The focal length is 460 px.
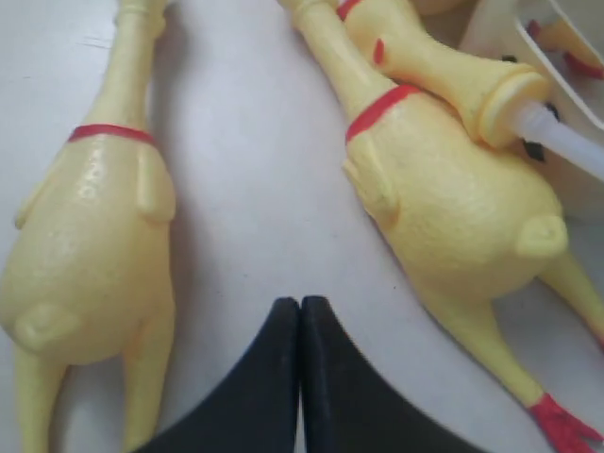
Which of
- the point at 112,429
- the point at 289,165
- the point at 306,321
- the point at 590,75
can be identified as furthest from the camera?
the point at 289,165

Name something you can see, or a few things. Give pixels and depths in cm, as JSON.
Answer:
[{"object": "white tube", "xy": [557, 132], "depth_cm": 21.0}]

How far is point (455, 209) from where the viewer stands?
224mm

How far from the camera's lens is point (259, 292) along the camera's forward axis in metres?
0.283

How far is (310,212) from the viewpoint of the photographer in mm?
297

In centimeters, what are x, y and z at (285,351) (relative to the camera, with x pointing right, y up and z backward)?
(-0.3, -2.7, -8.8)

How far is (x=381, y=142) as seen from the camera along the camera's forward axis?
253 mm

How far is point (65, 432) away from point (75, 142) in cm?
16.0

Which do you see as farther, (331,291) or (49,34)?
(49,34)

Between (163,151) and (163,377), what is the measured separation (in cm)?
14.3

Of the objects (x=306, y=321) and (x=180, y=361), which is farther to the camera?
(x=180, y=361)

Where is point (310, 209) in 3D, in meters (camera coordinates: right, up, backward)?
(0.006, -0.002, -0.298)

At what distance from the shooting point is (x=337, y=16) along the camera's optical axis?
30.4cm

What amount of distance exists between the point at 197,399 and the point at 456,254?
0.163 metres

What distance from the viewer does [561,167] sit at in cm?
24.9

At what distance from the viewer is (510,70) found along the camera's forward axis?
0.216 m

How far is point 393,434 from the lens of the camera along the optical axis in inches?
2.42

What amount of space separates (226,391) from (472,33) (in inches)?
10.27
